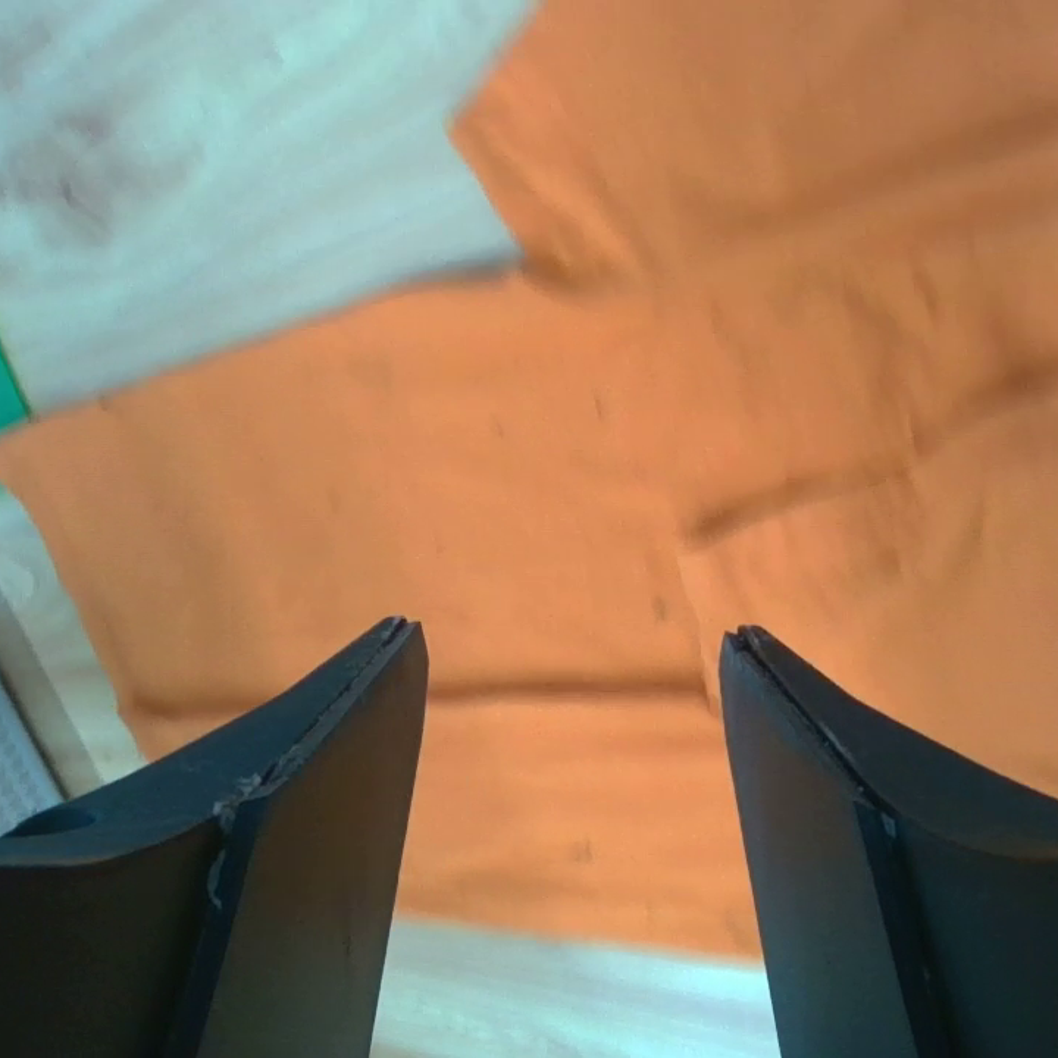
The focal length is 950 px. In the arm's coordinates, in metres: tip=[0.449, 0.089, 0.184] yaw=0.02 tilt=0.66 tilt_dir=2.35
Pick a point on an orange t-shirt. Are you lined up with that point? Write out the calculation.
Orange t-shirt: at (879, 509)
Where the gripper would land if lowered vertically: (841, 379)
Gap right in the picture ~ 0.016 m
Gap up in the picture ~ -0.039 m
Picture right, in the arm's axes = (cos(yaw), sin(yaw)) = (cos(0.02), sin(0.02)) = (1.000, 0.020)
Picture up, in the arm's axes = (-sin(yaw), cos(yaw)) = (-0.020, 1.000)
Move = gap right * picture right + gap up * picture up = 0.016 * (1.000, 0.020) + (-0.039) * (-0.020, 1.000) = (0.017, -0.039) m
Goal = tip + move = (0.449, 0.089) + (0.017, -0.039) = (0.466, 0.050) m
Distance to move = sqrt(0.017**2 + (-0.039)**2) = 0.043 m
Lined up (within 0.02 m)? 0.043 >= 0.02, so no
